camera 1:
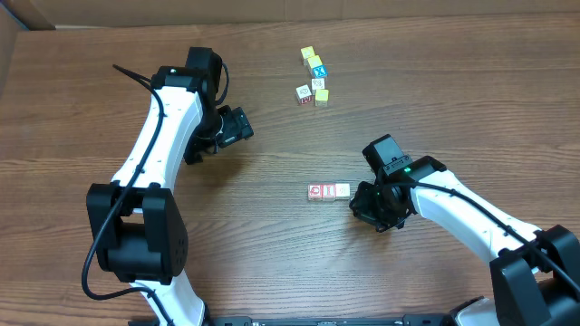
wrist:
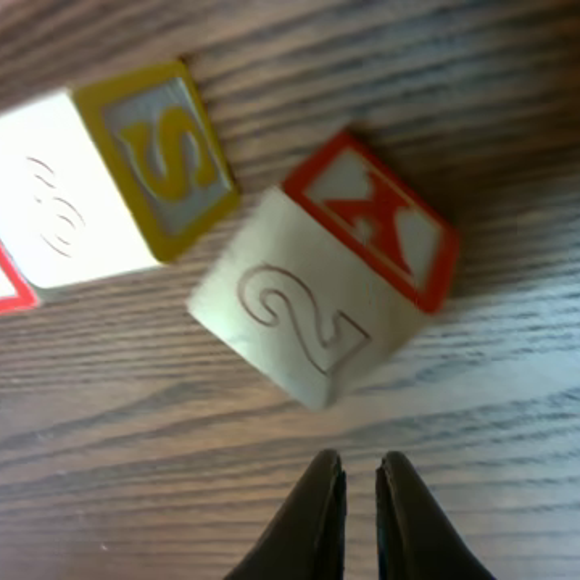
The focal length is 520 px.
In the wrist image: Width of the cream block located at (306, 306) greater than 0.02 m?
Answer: Yes
